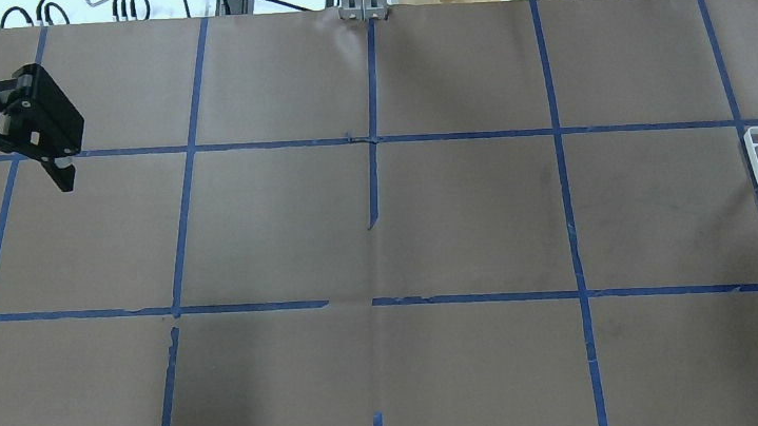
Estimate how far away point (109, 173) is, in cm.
98.7
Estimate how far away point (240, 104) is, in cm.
102.0
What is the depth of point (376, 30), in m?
1.049
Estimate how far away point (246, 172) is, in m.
0.975
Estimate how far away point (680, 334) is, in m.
0.844
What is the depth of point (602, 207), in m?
0.918
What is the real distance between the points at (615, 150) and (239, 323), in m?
0.527
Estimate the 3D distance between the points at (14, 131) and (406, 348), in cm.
50.0
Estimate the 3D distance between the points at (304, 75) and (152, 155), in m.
0.239
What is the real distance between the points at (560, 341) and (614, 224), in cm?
17.4
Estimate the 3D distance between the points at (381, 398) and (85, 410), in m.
0.340
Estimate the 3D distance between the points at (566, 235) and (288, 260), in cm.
34.4
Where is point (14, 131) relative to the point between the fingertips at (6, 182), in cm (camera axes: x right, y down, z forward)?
3.6, -2.2, -6.5
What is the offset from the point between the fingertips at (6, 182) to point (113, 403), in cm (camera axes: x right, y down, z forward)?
-2.7, 19.9, 31.3
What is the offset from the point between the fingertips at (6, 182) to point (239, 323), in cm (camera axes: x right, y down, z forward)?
11.5, 10.7, 34.2
